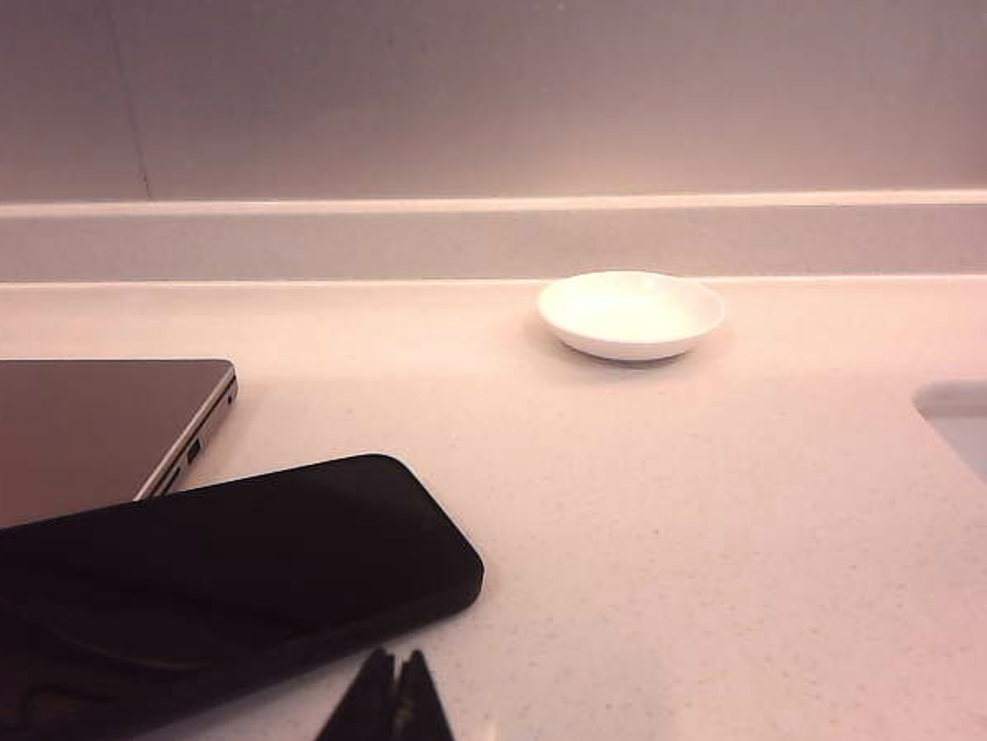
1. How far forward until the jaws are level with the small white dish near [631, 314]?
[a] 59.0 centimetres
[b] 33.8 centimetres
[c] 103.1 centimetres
[b]
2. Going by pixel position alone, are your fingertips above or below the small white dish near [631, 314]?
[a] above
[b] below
[b]
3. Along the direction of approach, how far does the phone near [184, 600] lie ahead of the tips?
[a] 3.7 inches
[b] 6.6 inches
[a]
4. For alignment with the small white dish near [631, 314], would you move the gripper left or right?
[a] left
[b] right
[b]
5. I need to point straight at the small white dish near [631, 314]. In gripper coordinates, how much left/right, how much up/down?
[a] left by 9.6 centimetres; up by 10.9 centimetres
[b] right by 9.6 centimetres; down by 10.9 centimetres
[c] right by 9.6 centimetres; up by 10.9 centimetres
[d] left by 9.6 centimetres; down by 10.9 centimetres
[b]
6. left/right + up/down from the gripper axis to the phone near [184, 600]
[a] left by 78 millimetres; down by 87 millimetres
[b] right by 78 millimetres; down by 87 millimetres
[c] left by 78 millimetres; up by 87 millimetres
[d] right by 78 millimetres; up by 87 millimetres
[a]
